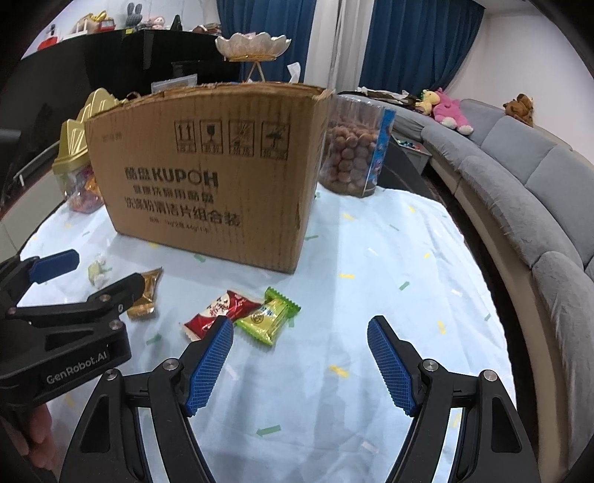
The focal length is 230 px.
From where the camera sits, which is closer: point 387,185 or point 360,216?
point 360,216

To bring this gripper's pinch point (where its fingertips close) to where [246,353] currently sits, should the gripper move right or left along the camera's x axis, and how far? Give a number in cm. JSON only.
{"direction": "left", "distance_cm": 4.0}

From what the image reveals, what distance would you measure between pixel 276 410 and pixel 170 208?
18.0cm

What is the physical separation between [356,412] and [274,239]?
0.471 feet

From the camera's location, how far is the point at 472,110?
4.726ft

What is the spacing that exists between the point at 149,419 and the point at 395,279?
24.9 centimetres

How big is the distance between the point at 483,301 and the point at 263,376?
24.8cm

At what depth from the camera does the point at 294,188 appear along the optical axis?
0.14 metres

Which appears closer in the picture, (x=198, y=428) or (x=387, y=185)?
(x=198, y=428)

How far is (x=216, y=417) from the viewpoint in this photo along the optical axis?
11.5cm

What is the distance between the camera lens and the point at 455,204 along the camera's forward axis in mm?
1093

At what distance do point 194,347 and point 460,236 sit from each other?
367mm

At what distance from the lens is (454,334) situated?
0.564 feet

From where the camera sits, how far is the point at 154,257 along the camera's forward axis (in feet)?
0.67

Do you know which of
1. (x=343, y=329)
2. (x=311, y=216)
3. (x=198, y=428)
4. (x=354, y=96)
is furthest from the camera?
(x=354, y=96)

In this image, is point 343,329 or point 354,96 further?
point 354,96

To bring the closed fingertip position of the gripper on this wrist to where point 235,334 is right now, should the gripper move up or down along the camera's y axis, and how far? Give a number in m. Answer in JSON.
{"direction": "down", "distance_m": 0.023}

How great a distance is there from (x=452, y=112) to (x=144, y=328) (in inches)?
96.59

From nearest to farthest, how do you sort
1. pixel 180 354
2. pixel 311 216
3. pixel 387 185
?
pixel 180 354 → pixel 311 216 → pixel 387 185

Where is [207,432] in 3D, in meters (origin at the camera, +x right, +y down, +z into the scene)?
(-0.060, 0.114, 0.106)

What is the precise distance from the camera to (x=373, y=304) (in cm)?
19.4

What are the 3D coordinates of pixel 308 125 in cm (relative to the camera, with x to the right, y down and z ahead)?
(0.4, -7.3, 11.5)

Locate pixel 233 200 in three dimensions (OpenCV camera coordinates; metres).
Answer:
(-0.049, -0.040, 0.159)

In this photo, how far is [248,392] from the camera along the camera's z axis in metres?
0.13

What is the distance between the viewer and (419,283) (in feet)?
0.71

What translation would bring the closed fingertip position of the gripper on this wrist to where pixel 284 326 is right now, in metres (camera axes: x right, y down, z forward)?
(-0.014, 0.018, 0.042)

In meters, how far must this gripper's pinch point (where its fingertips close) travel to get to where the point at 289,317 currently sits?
0.05
